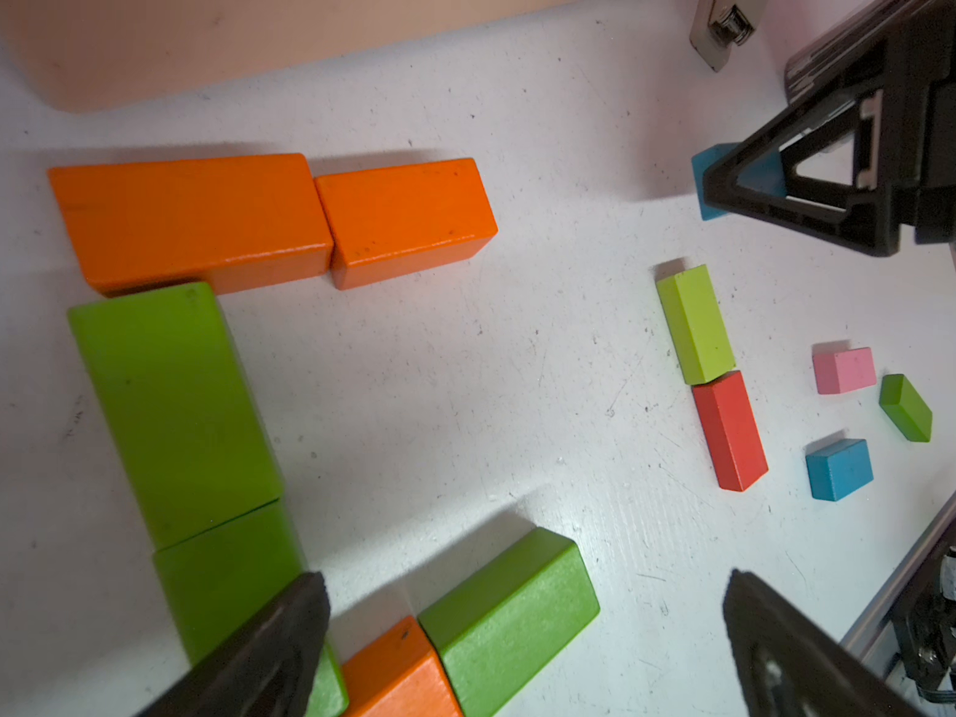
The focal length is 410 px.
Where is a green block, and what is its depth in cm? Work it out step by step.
Position in the image: (501, 624)
Endpoints: (446, 673), (586, 569)
Size in pixels = √((586 − 446)² + (673 − 569)²) = 174 px
Real size ≈ 5.8 cm
Distance = focal length × real size ÷ size in pixels = 410 × 5.8 ÷ 174 = 13.7 cm
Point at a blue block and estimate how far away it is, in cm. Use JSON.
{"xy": [837, 465], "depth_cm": 28.2}
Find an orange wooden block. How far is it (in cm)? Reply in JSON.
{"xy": [403, 703], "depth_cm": 12.2}
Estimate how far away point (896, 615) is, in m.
0.318
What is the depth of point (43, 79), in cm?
10.8
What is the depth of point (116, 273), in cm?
10.3
